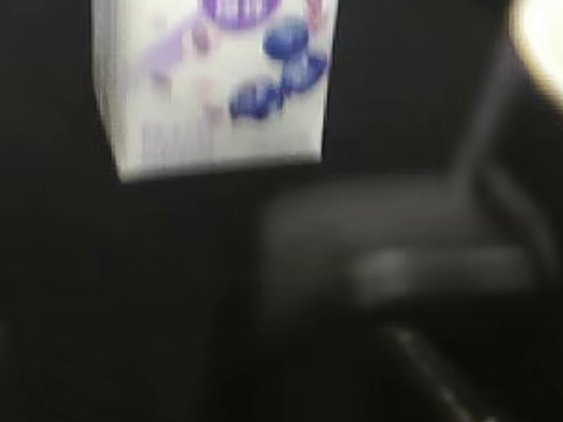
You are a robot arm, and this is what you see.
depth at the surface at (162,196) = 21.4 cm
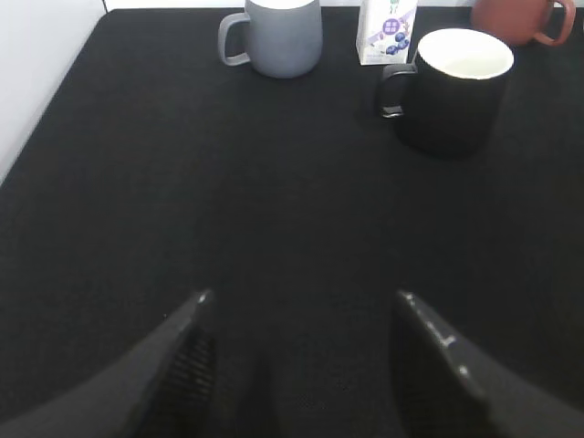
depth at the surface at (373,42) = 51.5 cm
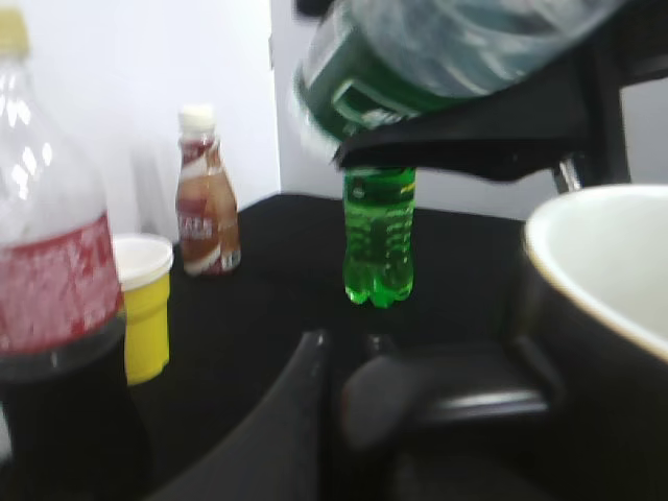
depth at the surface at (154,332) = 33.6 cm
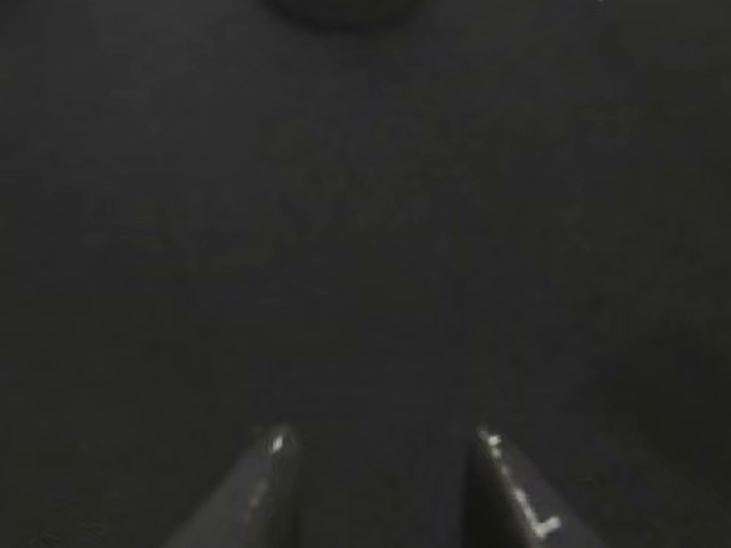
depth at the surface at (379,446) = 30.6 cm
